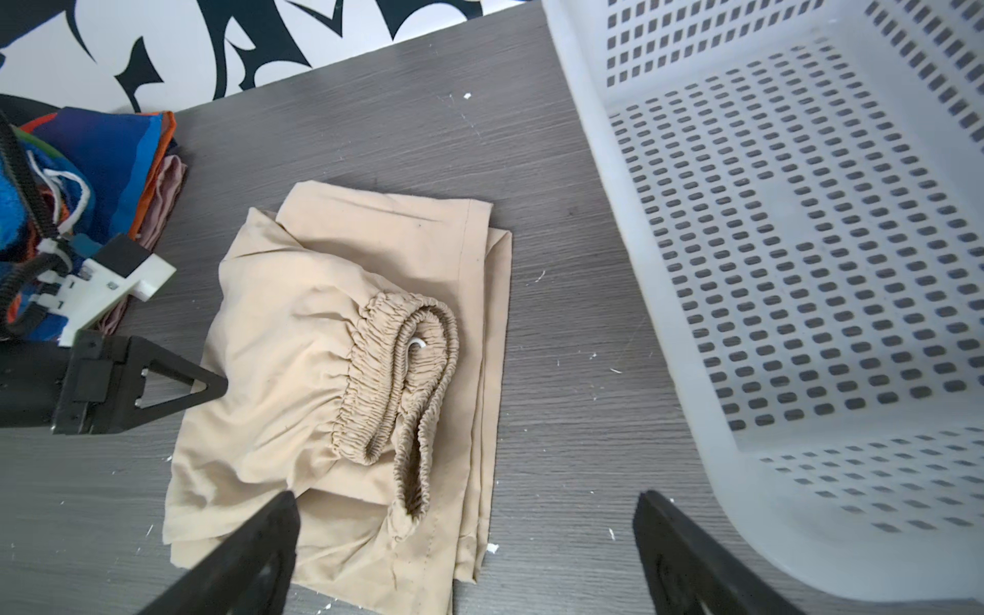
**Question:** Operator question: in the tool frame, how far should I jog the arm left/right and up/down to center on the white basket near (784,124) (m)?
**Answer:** 0.236 to the right and 0.087 up

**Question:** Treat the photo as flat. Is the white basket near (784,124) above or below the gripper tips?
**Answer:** above

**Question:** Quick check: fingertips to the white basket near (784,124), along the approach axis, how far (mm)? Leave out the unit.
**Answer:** 225

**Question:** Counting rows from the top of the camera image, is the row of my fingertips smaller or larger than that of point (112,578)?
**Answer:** smaller

